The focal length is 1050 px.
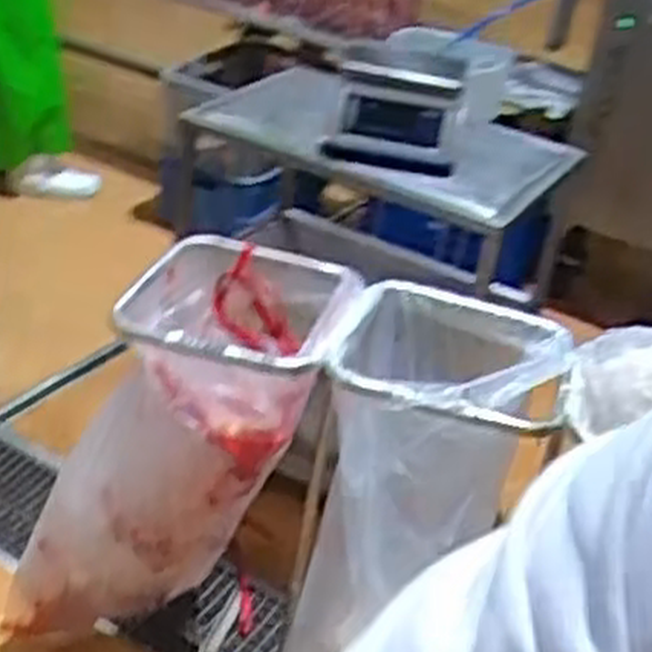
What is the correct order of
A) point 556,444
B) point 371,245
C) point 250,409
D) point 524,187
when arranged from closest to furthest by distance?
point 556,444, point 250,409, point 524,187, point 371,245

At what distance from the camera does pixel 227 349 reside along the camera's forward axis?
135.0 centimetres

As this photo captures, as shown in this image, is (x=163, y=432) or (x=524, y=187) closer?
(x=163, y=432)

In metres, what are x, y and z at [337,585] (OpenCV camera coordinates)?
(0.017, 0.387, 1.560)

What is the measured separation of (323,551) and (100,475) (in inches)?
14.33

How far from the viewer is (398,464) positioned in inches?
55.56

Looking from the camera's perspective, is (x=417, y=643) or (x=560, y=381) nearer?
(x=417, y=643)

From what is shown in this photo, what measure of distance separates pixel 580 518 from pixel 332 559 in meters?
1.299

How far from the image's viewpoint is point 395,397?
4.258 ft

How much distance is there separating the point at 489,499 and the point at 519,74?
1576 millimetres

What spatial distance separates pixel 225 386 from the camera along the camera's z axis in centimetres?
143.4

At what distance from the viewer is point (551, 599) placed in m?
0.250

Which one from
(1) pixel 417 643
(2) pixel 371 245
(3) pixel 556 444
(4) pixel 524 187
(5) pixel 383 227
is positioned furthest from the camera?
(5) pixel 383 227

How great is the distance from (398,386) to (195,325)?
389mm

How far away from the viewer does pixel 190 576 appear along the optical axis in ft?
5.770

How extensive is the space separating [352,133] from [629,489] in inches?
60.60

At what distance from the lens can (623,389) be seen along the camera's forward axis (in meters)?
1.313

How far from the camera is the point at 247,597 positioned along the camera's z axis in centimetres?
202.6

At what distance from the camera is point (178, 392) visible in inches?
57.53

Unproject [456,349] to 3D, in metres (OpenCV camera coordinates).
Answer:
(0.219, 0.040, 1.783)

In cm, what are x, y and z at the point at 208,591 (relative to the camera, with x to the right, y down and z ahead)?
(-22.8, 51.8, 202.2)

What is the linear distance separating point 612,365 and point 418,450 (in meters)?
0.271

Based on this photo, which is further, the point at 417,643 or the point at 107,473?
the point at 107,473
